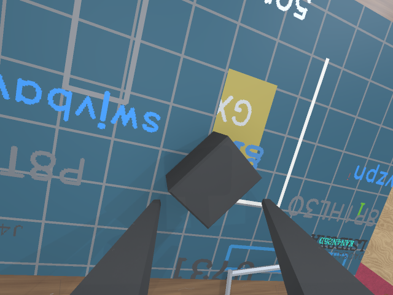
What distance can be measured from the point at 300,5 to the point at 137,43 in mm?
129

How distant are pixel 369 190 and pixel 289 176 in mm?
107

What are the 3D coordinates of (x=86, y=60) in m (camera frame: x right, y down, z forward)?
(-0.071, -0.057, 0.116)

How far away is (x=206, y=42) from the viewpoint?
130 mm

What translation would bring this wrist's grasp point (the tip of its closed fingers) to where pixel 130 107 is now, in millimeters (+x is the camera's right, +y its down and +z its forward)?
(-57, -65, 6)

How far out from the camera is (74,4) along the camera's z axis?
109 millimetres

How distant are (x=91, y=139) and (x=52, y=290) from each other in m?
0.125

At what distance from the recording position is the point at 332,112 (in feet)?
0.542

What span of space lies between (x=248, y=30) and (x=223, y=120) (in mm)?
69

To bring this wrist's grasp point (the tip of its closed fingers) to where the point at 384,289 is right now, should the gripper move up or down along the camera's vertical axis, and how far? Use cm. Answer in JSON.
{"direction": "down", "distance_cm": 120.5}

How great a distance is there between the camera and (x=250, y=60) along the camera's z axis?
13.9 cm

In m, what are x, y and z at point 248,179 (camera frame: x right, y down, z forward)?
(0.036, 0.021, 0.120)

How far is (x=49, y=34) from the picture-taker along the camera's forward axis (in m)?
0.109

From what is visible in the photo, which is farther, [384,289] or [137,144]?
[384,289]

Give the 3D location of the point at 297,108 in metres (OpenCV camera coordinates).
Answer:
(0.089, -0.034, 0.156)

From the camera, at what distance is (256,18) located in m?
0.134

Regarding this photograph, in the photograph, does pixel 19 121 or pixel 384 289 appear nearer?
pixel 19 121

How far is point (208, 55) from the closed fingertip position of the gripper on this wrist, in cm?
10.5

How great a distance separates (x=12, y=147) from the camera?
0.380ft

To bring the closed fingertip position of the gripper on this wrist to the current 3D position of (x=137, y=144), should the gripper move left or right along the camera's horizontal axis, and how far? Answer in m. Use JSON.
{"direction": "left", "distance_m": 0.054}

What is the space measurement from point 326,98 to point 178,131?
13.7 cm

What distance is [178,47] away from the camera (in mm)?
126

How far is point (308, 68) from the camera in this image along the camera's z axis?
15.1cm

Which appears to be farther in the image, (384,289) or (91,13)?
(384,289)

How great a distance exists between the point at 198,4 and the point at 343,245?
0.918 ft
